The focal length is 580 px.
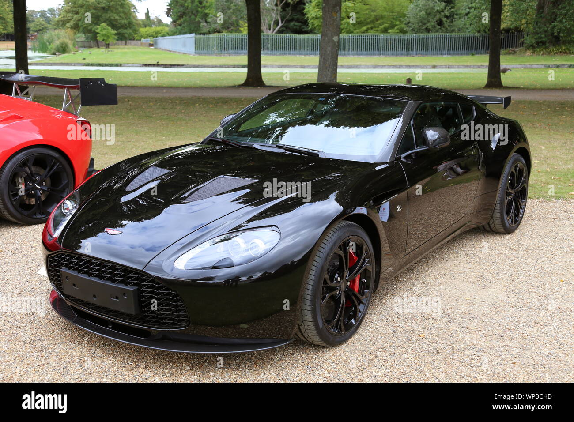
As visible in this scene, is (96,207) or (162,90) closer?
(96,207)

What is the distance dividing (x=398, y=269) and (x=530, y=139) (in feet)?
26.5

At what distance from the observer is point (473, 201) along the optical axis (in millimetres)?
4898

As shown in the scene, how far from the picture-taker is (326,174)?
144 inches

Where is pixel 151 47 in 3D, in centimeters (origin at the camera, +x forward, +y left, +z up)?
(7981, 1878, 2270)

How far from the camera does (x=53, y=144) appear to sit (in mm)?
5703

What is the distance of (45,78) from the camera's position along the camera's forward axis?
6.33m

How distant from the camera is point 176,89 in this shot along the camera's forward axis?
20.2 meters

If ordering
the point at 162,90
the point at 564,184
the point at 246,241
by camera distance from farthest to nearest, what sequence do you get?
1. the point at 162,90
2. the point at 564,184
3. the point at 246,241

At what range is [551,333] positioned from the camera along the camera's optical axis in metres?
3.67

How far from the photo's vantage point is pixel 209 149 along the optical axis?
14.1 feet

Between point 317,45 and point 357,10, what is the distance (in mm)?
10768

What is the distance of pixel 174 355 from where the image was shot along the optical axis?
3297mm

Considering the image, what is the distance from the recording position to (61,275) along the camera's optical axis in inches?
127

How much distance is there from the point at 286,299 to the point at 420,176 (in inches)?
62.7

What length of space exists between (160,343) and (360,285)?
50.8 inches

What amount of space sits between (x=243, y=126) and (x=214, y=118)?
9238 millimetres

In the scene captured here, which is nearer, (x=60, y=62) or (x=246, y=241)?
(x=246, y=241)

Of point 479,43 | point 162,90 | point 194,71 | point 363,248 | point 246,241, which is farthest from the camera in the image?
point 479,43

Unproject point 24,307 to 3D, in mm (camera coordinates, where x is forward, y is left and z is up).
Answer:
(3928, 1789, -659)

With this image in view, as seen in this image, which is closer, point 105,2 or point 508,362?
point 508,362

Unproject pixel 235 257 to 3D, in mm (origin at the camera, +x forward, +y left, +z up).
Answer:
(2908, 262, -236)

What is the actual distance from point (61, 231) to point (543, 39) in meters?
43.0
